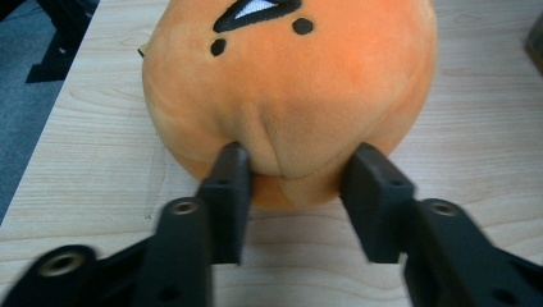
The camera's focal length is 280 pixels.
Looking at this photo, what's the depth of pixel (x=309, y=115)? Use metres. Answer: 0.087 metres
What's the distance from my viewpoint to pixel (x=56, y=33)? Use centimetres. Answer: 119.7 centimetres
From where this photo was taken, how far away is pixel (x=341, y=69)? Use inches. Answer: 3.3 inches
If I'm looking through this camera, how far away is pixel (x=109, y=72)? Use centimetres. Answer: 20.6 centimetres
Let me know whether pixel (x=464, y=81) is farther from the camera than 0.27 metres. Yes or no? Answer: No
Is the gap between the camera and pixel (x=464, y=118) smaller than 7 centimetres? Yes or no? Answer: No
